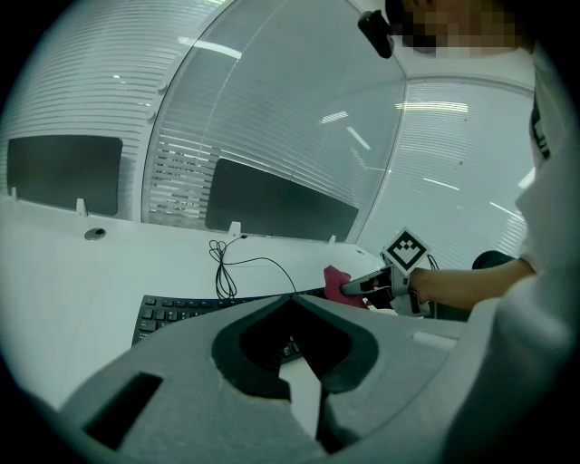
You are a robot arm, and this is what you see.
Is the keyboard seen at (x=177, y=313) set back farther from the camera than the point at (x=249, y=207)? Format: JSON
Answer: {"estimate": false}
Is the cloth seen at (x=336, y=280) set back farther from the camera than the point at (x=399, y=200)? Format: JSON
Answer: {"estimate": false}
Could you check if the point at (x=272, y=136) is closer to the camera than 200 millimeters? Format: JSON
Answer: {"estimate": false}
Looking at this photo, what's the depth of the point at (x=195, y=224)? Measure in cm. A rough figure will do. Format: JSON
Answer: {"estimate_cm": 42}
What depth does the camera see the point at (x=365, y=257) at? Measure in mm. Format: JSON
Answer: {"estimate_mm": 778}
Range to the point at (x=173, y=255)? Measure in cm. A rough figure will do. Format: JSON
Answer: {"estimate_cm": 28}
